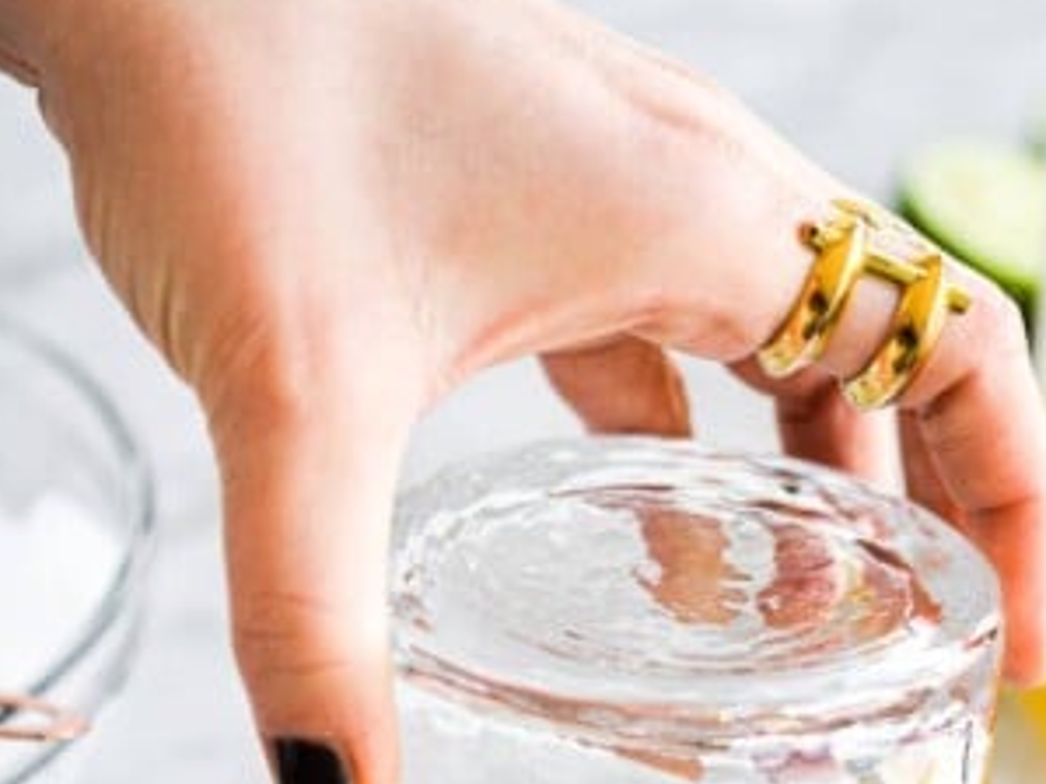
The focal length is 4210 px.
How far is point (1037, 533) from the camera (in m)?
0.61
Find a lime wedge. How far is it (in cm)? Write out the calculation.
Location: (984, 208)
Opposite edges: (925, 148), (1040, 285)
Apparent size = √((1040 - 925)² + (285 - 148)²) = 179 px
Physical size ≈ 3.5 cm
Depth = focal length · physical size / apparent size = 4210 · 3.5 / 179 = 82.3 cm
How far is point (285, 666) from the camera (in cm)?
50.2
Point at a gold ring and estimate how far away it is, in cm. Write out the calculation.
Location: (837, 281)
Opposite edges: (844, 393), (893, 218)
Apparent size = √((893 - 844)² + (393 - 218)²) = 182 px
Physical size ≈ 2.5 cm
Depth = focal length · physical size / apparent size = 4210 · 2.5 / 182 = 57.8 cm
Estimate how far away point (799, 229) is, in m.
0.56
